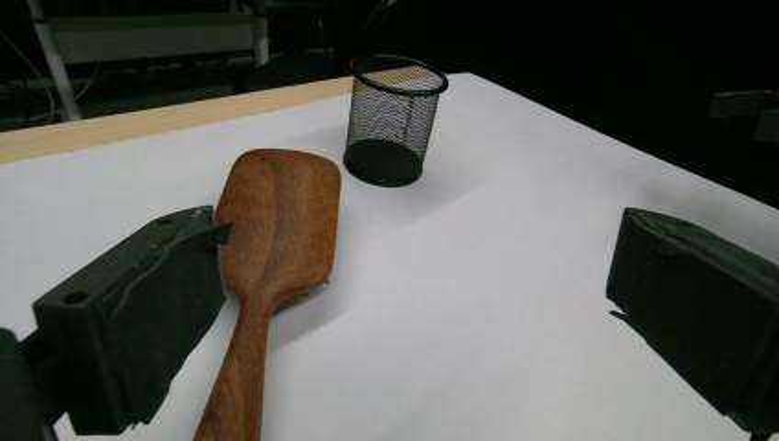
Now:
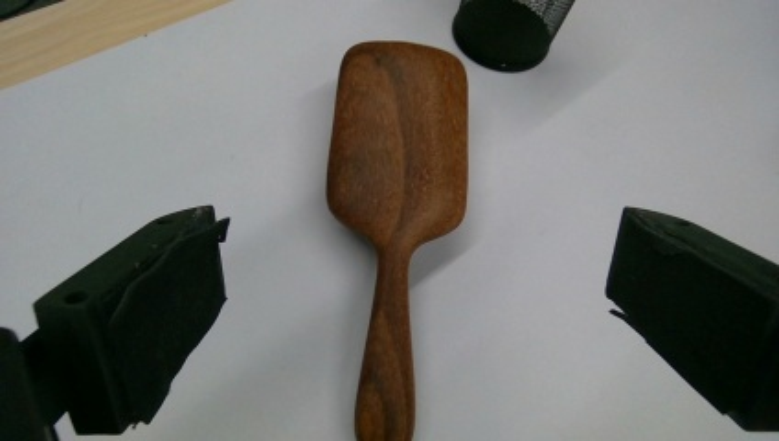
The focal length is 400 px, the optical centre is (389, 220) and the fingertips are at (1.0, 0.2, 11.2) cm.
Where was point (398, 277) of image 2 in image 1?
[256, 322]
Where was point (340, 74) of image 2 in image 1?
[232, 170]
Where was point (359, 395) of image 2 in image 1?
[194, 439]
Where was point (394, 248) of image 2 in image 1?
[255, 296]
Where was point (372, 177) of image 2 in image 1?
[243, 237]
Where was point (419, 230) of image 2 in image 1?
[282, 281]
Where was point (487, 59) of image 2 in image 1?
[369, 177]
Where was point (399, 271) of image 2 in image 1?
[258, 316]
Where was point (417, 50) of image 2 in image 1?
[298, 154]
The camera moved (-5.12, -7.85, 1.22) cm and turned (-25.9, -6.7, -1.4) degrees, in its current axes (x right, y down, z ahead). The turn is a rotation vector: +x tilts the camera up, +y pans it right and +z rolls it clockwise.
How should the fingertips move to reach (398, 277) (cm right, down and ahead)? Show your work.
In image 1: (256, 322)
Lens distortion: small
Corrected for the turn = (256, 322) rotated by (25.9, 6.7, 1.4) degrees = (308, 135)
Disparity in y = 135 - 277 = -142 px
Pixels from centre = 135 - 220 = -85 px
Depth = (focal length × move down - pixels from centre × move ahead) / disparity = (400 × (-7.85) - (-85) × 1.22) / (-142) = (-3140 - (-103.7)) / (-142) = -3036.3 / (-142) = 21.4 cm
Right of the camera = (x - centre x) × depth / focal length = (398 - 389) × 21.4 / 400 = 0.5 cm
Down from the camera = (y - centre y) × depth / focal length = (277 - 220) × 21.4 / 400 = 3.0 cm
Offset = (right, down, depth) - fingertips = (0.5, 3.0, 21.4) - (1.0, 0.2, 11.2) = (-0.5, 2.8, 10.2) cm
Between the fingers? no
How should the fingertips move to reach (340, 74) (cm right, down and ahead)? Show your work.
In image 1: (232, 170)
Lens distortion: small
Corrected for the turn = (232, 170) rotated by (25.9, 6.7, 1.4) degrees = (265, -37)
Disparity in y = -37 - 74 = -111 px
Pixels from centre = -37 - 220 = -257 px
Depth = (focal length × move down - pixels from centre × move ahead) / disparity = (400 × (-7.85) - (-257) × 1.22) / (-111) = (-3140 - (-313.54)) / (-111) = -2826.46 / (-111) = 25.5 cm
Right of the camera = (x - centre x) × depth / focal length = (340 - 389) × 25.5 / 400 = -3.1 cm
Down from the camera = (y - centre y) × depth / focal length = (74 - 220) × 25.5 / 400 = -9.3 cm
Offset = (right, down, depth) - fingertips = (-3.1, -9.3, 25.5) - (1.0, 0.2, 11.2) = (-4.1, -9.5, 14.3) cm
Between the fingers? no
